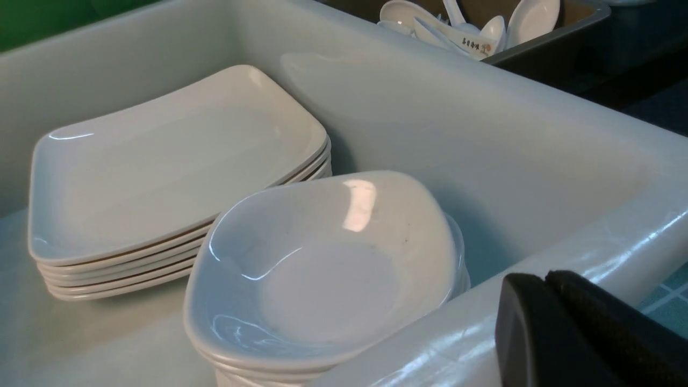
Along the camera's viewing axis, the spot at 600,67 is 50 centimetres out.
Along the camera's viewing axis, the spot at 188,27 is 47 centimetres out.
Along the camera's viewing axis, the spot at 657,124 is 40 centimetres out.
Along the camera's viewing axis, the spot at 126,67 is 47 centimetres out.
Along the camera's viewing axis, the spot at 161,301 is 37 centimetres out.
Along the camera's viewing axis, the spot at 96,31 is 44 centimetres out.
